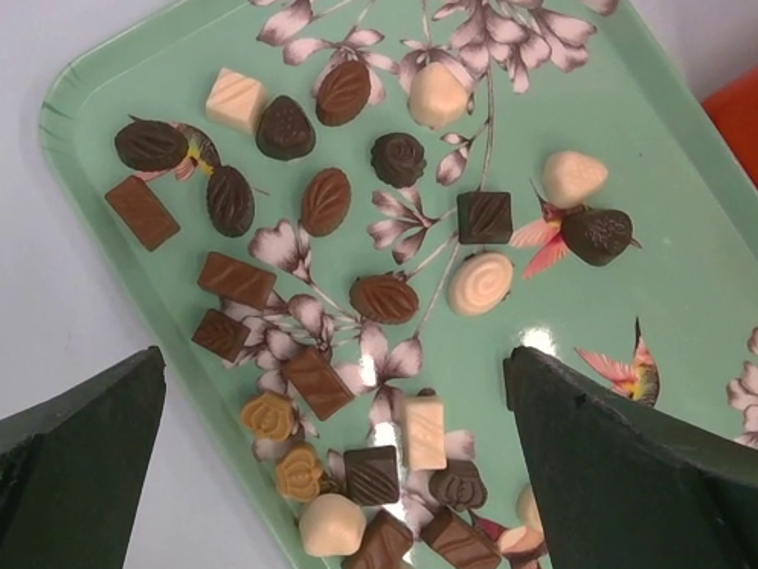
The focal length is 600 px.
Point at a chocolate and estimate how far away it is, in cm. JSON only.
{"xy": [131, 199], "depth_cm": 29.9}
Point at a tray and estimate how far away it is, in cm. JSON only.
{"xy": [714, 293], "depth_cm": 32.1}
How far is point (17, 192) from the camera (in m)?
0.309
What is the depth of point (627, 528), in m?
0.089
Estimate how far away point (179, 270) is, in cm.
30.7
